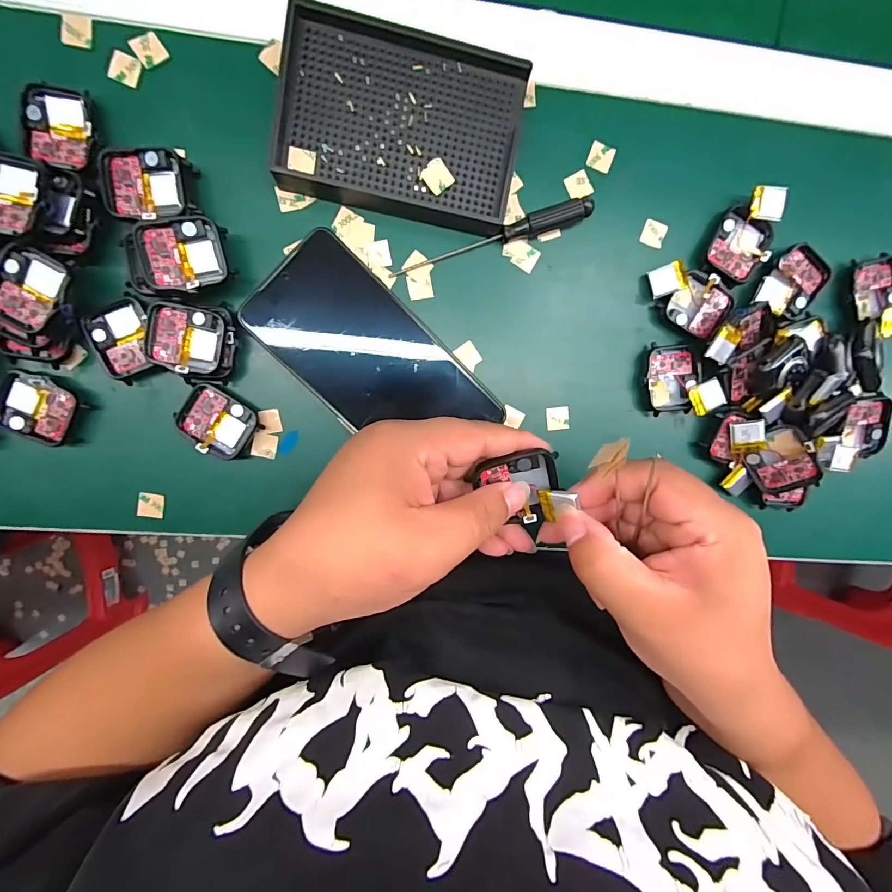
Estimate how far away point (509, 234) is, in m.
0.263
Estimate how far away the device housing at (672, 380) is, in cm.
29.2
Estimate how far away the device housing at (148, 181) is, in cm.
24.5
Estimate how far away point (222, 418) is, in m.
0.263
